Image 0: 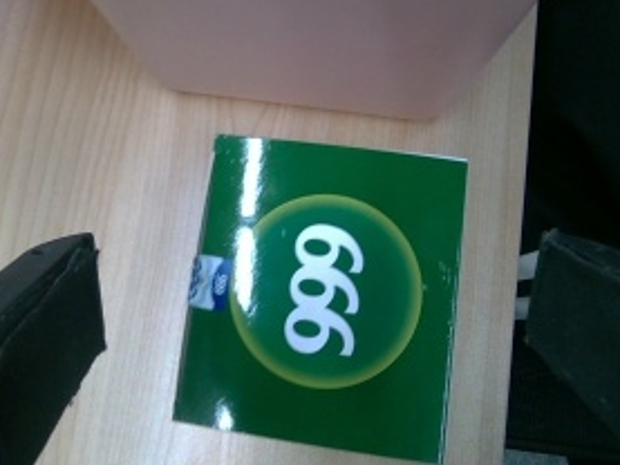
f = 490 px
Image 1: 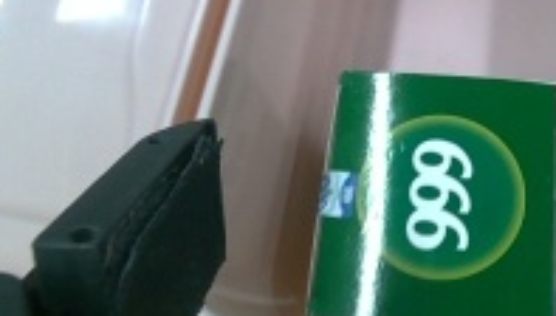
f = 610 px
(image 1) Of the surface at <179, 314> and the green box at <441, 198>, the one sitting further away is the green box at <441, 198>.
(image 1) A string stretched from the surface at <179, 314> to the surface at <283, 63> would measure 5.2 inches.
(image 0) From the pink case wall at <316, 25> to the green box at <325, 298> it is 3.5 inches.
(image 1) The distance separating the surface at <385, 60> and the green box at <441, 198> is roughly 4.7 inches.
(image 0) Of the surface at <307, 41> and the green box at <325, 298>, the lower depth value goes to the green box at <325, 298>.
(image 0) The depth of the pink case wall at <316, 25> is 6.3 inches.
